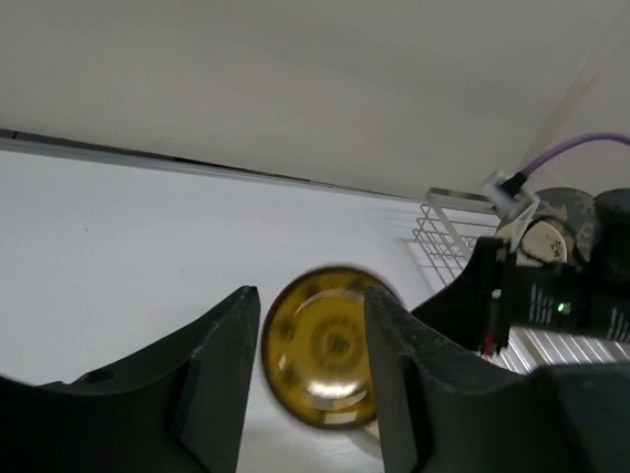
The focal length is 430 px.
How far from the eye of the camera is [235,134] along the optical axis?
0.766m

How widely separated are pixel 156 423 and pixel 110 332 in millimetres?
454

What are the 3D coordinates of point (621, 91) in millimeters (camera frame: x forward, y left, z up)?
(827, -599, 283)

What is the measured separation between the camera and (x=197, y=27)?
0.634 meters

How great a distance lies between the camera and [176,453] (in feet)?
0.238

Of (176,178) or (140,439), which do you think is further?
(176,178)

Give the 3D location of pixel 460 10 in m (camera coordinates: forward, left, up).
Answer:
(0.723, -0.244, 0.379)

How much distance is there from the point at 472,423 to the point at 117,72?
0.723 metres

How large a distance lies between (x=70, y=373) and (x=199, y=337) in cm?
40.4

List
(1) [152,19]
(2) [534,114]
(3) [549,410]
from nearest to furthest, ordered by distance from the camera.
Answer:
(3) [549,410]
(1) [152,19]
(2) [534,114]

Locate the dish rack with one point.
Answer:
[445, 234]

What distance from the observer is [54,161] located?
2.109 feet

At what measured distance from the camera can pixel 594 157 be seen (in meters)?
0.883

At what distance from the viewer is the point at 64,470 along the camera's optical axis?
0.158ft

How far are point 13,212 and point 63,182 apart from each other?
0.284 ft

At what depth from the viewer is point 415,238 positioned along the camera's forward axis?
0.832 m

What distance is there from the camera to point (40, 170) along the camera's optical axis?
0.618 m

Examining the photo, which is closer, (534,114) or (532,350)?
(532,350)
